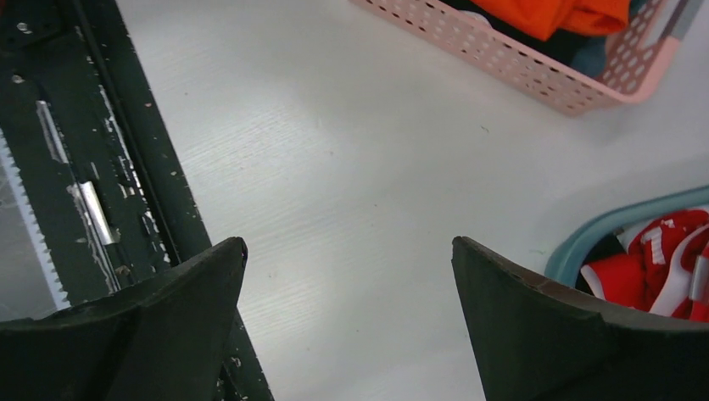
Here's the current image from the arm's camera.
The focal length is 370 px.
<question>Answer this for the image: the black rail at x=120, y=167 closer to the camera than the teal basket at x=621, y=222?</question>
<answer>no</answer>
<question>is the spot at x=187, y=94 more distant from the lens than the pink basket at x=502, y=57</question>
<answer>yes</answer>
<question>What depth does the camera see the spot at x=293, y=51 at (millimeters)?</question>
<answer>383mm</answer>
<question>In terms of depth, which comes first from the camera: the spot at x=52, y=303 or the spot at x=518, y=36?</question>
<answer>the spot at x=518, y=36</answer>
